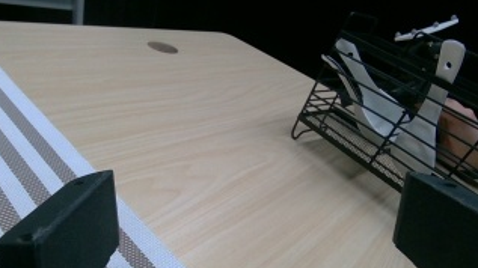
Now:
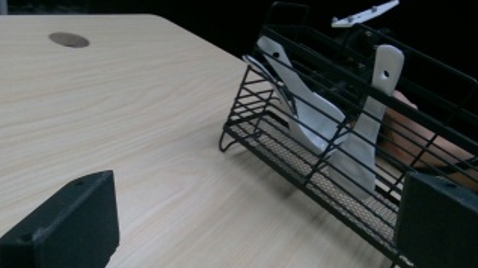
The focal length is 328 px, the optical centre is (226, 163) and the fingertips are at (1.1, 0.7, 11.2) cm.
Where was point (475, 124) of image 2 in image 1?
out of view
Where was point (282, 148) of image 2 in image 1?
[349, 137]
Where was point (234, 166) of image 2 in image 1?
[305, 150]
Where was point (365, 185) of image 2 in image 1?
[426, 161]
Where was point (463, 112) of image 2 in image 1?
out of view
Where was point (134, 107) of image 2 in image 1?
[220, 100]
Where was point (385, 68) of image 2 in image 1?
[448, 60]
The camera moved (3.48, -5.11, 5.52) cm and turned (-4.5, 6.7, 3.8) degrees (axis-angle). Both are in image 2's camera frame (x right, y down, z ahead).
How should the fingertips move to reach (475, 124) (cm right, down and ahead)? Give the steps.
Match in image 1: out of view, so can't triangulate
Estimated depth ≈ 25.5 cm
Right of the camera ≈ 19.7 cm
Down from the camera ≈ -3.1 cm
From the fingertips = (right, down, depth) − fingertips = (19.7, -3.1, 25.5) − (1.1, 0.7, 11.2) = (18.6, -3.8, 14.3) cm
Between the fingers? no
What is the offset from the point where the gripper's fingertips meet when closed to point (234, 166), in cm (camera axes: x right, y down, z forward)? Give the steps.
Match in image 1: (305, 150)
Lens distortion: small
With the camera's turn undone = (305, 150) rotated by (4.5, -6.7, -3.8) degrees = (264, 121)
Shift in y = 121 − 166 = -45 px
Pixels from centre = 121 − 163 = -42 px
Depth = (focal length × move down − pixels from centre × move ahead) ÷ shift = (328 × (-5.11) − (-42) × 5.52) ÷ (-45) = (-1676.08 − (-231.84)) ÷ (-45) = -1444.24 ÷ (-45) = 32.1 cm
Right of the camera = (x − centre x) × depth ÷ focal length = (234 − 226) × 32.1 ÷ 328 = 0.8 cm
Down from the camera = (y − centre y) × depth ÷ focal length = (166 − 163) × 32.1 ÷ 328 = 0.3 cm
From the fingertips = (right, down, depth) − fingertips = (0.8, 0.3, 32.1) − (1.1, 0.7, 11.2) = (-0.3, -0.4, 20.9) cm
Between the fingers? no
